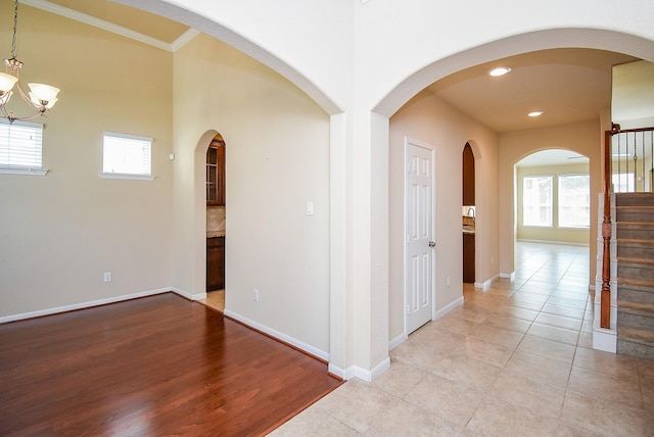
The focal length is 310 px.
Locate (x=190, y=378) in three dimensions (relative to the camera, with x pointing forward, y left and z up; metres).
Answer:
(2.52, 1.12, -1.31)

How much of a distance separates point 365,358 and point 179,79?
4.93m

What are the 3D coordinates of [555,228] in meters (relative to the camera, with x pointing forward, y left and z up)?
(10.88, -8.07, -0.34)

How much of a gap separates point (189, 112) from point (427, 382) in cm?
466

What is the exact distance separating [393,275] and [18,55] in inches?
201

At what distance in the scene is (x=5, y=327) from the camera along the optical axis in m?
3.56

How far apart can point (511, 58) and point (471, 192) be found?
2811 millimetres

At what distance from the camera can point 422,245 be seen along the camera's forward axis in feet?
11.6

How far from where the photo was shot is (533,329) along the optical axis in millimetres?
3453

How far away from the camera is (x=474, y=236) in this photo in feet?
17.2

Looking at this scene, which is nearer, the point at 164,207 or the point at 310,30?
the point at 310,30

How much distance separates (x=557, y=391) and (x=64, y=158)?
19.2ft

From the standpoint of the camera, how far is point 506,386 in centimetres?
236

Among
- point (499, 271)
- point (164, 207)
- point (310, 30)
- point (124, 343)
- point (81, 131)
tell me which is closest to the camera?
point (310, 30)

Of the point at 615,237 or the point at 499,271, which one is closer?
the point at 615,237

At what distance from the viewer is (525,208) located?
38.6ft

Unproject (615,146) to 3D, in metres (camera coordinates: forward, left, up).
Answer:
(5.14, -4.82, 1.20)

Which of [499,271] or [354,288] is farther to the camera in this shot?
[499,271]

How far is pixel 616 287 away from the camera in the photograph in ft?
10.3

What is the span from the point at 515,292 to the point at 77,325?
6.08m

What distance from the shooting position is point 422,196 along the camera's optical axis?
11.7 feet

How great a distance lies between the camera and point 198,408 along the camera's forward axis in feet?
7.00

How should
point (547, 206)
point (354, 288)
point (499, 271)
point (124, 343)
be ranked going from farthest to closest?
point (547, 206) → point (499, 271) → point (124, 343) → point (354, 288)
